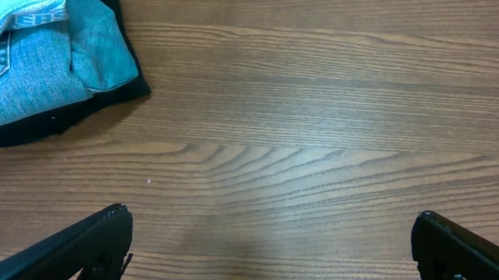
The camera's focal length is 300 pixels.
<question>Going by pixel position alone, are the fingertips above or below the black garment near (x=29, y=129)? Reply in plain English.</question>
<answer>The fingertips appear below the black garment near (x=29, y=129) in the image.</answer>
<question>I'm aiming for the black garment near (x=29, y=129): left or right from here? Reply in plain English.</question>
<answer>The black garment near (x=29, y=129) lies to the gripper's left.</answer>
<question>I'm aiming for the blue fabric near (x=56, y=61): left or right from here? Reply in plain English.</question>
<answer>The blue fabric near (x=56, y=61) lies to the gripper's left.</answer>
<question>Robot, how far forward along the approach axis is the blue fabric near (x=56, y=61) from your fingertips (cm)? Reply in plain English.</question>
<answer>Along the gripper's pointing direction, the blue fabric near (x=56, y=61) lies ahead of the fingertips by 16.6 cm.</answer>
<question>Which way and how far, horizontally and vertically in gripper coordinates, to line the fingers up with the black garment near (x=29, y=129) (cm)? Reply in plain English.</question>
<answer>In the end effector's frame, pointing the fingers straight at the black garment near (x=29, y=129) calls for a shift of 27.2 cm left and 8.6 cm down.</answer>
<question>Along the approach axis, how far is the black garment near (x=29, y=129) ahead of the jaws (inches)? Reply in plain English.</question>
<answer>Only counting the approach direction, the black garment near (x=29, y=129) is forward of the fingertip plane by 8.5 in.</answer>
